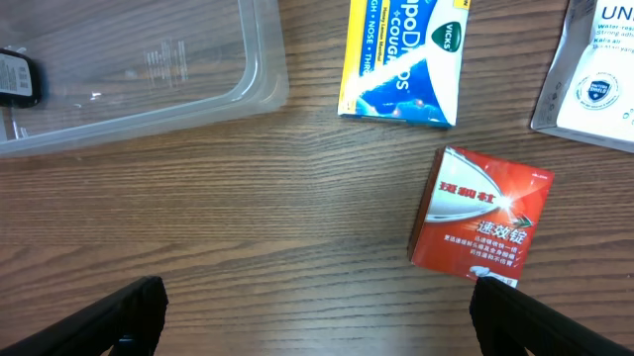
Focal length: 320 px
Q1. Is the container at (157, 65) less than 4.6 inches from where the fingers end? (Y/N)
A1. N

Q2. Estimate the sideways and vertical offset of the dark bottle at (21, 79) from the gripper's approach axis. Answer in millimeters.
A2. 276 millimeters left / 30 millimeters up

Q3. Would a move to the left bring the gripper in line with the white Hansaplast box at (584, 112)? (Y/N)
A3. N

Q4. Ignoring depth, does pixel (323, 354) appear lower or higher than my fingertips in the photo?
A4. lower

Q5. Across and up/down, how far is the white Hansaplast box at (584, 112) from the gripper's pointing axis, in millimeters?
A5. 163 millimeters right / 27 millimeters up

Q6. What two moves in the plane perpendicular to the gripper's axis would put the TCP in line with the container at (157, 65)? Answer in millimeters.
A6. 145 millimeters left / 42 millimeters up

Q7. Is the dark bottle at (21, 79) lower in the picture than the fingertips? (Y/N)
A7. N

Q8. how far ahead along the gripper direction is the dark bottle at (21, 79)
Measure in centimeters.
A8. 23.5 centimeters

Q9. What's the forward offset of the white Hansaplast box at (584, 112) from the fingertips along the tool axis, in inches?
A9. 4.8 inches

